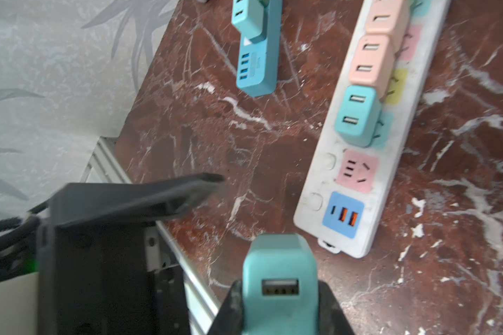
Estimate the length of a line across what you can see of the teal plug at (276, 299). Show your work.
True span ≈ 2.5 cm
Edge pixels: (243, 299), (318, 299)
Apparent span = 318 − 243 = 75 px
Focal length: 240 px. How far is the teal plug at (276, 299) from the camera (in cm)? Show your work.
Distance from the camera = focal length × true span ÷ apparent span = 240 × 2.5 ÷ 75 = 8.0 cm
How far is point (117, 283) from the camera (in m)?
0.130
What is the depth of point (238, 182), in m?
0.348
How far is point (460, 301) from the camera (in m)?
0.200
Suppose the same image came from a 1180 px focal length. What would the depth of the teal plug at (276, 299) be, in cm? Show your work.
Distance from the camera = focal length × true span ÷ apparent span = 1180 × 2.5 ÷ 75 = 39.3 cm
